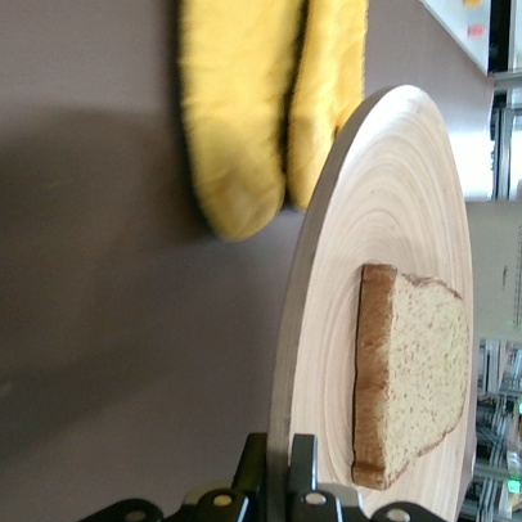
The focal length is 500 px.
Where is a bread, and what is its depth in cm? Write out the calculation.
Position in the image: (414, 333)
Endpoints: (404, 471), (417, 278)
Size in the image = sqrt((417 - 404)**2 + (471 - 278)**2) = 193 px
Actual size ~ 10.6 cm
Depth = focal length * actual size / size in the image = 500 * 10.6 / 193 = 27.5 cm
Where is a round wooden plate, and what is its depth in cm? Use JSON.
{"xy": [388, 203], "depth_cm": 26.2}
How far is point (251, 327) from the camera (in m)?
0.362
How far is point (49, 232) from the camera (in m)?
0.213
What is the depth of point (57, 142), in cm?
21.3
